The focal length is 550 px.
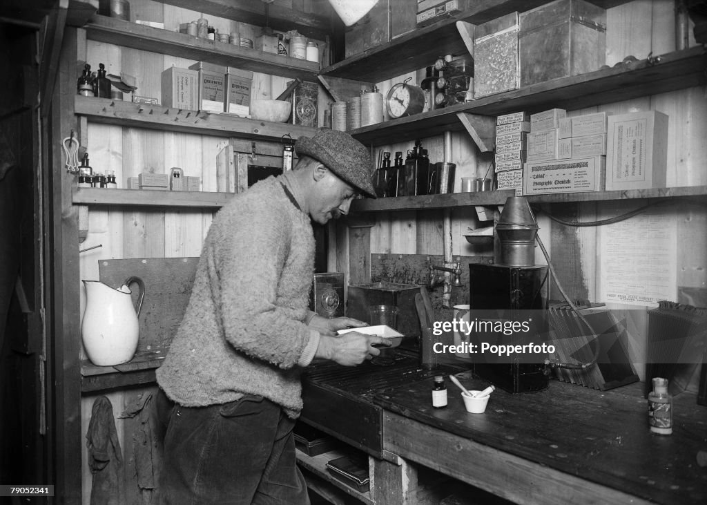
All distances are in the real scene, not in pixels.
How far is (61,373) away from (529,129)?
2219 millimetres

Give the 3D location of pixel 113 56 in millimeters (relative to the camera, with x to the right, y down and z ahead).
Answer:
(-1160, -945, 2670)

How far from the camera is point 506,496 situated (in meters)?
1.45

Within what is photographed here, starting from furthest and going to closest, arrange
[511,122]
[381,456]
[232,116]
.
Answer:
[232,116]
[511,122]
[381,456]

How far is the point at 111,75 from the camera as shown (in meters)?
2.58

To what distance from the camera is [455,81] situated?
249 cm

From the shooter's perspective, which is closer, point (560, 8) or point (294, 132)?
point (560, 8)

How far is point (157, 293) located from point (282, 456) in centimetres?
117

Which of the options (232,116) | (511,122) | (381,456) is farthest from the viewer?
(232,116)

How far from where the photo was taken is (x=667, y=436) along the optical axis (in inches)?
57.6

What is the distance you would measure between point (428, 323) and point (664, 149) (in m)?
1.09

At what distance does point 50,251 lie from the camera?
234 cm

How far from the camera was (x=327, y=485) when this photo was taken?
2504mm

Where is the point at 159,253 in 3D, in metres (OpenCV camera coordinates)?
(-0.98, 0.00, 2.80)

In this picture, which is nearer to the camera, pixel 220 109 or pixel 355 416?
pixel 355 416

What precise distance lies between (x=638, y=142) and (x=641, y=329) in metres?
0.68

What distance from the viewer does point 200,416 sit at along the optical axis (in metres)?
1.70

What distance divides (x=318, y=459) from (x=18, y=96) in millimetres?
1811

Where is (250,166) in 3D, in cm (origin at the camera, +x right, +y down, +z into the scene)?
(-56, -47, 301)

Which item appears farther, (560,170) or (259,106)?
(259,106)

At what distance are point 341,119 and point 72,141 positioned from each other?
139 cm

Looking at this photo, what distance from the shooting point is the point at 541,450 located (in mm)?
1376

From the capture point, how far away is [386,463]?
183 cm
